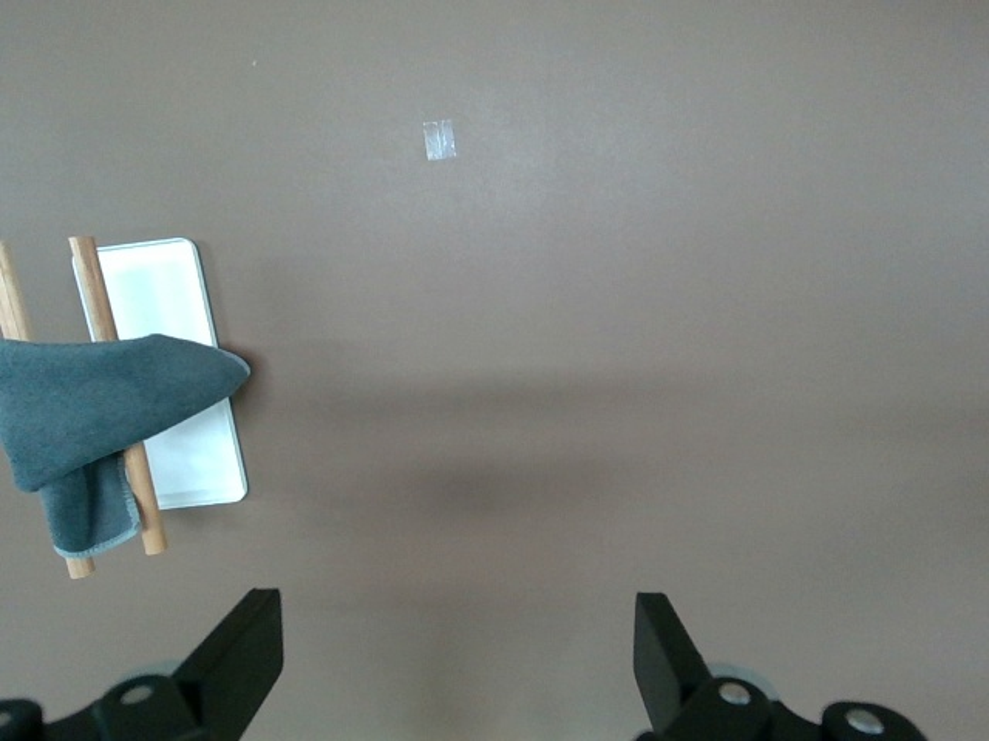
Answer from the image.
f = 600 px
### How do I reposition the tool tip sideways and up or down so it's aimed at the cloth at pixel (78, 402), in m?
Just 0.276 meters left and 0.024 meters up.

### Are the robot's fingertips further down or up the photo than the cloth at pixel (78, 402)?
In the photo, the robot's fingertips appear further down.

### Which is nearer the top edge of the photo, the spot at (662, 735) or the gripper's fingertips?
The gripper's fingertips are closer to the top edge than the spot at (662, 735).

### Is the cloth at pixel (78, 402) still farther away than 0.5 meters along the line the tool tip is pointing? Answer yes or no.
no

